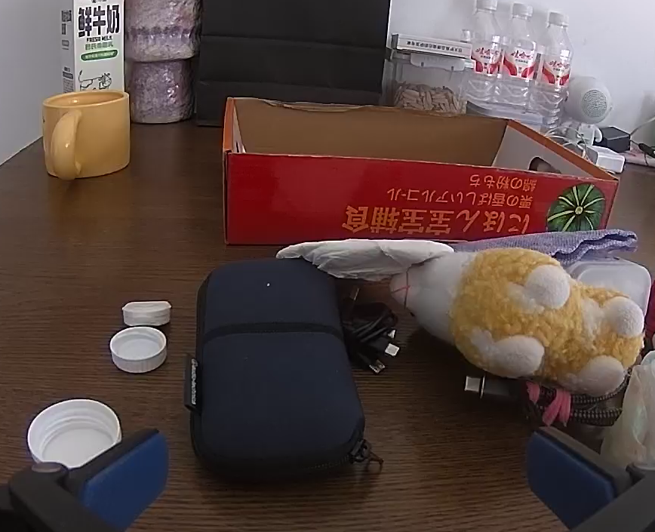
Going straight from the surface at column 142, row 63 to the surface at column 541, row 350 covers 68.7 cm.
The surface at column 645, row 494 appears at a camera distance of 7.7 cm.
Measured in 3D, the distance from the surface at column 560, row 389 to the surface at column 290, row 84 is 60.9 cm.
The surface at column 383, row 166 is at a depth of 39.8 cm.
In the depth comparison of the surface at column 189, row 273 and the surface at column 142, row 63, the closer one is the surface at column 189, row 273.
Measured from the camera, the surface at column 560, row 389 is 25.3 cm away.
The camera is separated from the surface at column 541, row 350 by 22.9 cm.
In camera coordinates, the surface at column 290, row 84 has a depth of 75.1 cm.
